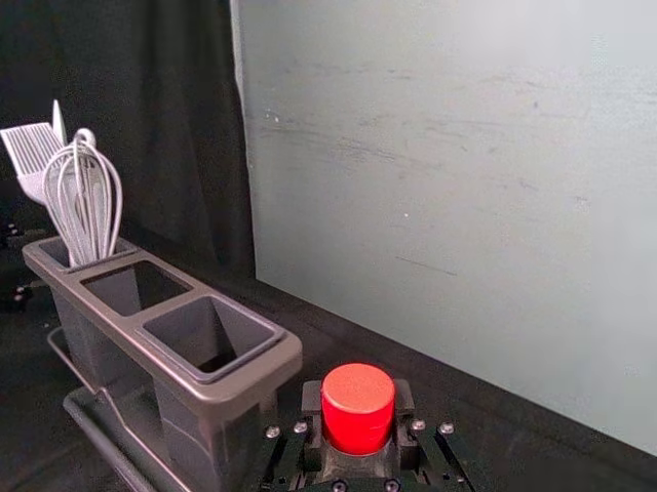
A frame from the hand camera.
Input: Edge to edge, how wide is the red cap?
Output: roughly 0.024 m
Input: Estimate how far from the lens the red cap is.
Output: roughly 0.141 m
